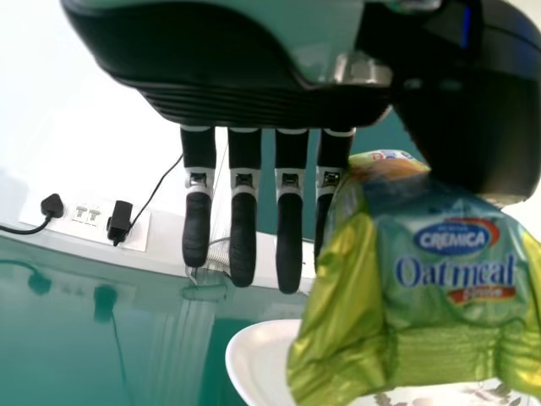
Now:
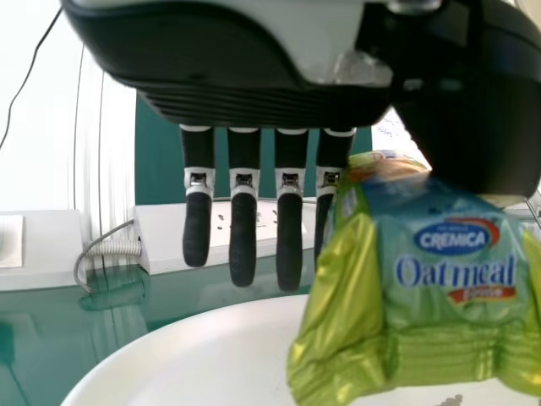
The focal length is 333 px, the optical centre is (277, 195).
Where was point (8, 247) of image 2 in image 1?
[136, 234]
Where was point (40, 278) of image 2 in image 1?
[156, 264]
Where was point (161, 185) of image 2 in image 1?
[257, 216]
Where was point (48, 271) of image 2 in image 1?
[163, 261]
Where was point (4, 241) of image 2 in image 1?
[134, 229]
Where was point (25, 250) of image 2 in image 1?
[148, 240]
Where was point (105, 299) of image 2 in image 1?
[205, 292]
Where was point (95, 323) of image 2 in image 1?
[202, 308]
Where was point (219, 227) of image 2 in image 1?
hidden
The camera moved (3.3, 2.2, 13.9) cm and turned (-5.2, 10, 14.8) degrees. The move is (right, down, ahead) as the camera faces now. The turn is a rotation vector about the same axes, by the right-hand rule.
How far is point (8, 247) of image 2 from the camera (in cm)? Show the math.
Match in image 1: (136, 234)
Lens distortion: too large to triangulate
Depth ~ 31.1 cm
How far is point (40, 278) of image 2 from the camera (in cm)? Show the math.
Match in image 1: (156, 264)
Lens distortion: too large to triangulate
Depth ~ 31.6 cm
